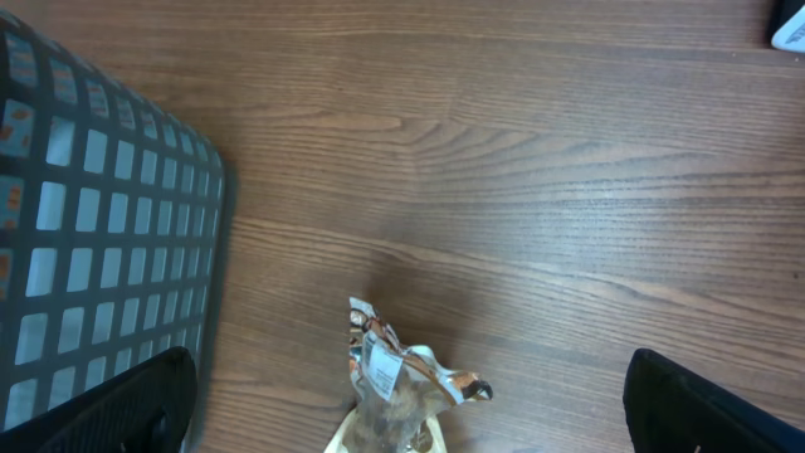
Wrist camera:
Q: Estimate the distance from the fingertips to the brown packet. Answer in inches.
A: 9
